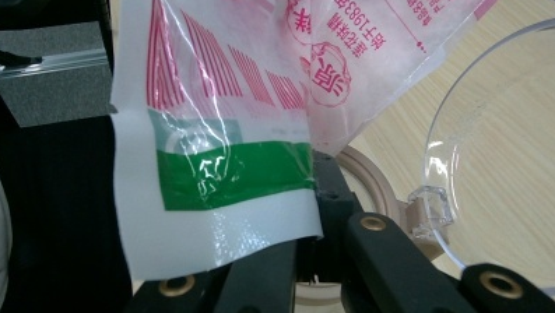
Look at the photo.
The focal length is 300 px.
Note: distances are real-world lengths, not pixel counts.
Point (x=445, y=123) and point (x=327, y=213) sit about 3.1 inches from each other.
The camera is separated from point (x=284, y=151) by 3.2 inches.
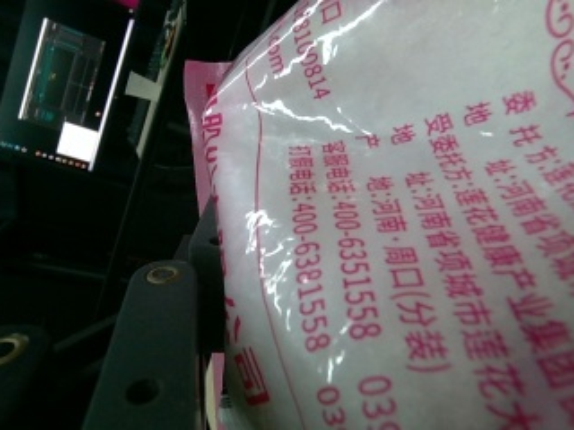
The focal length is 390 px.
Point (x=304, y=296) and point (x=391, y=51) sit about 2.3 inches from each other.
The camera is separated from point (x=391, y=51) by 3.5 inches.
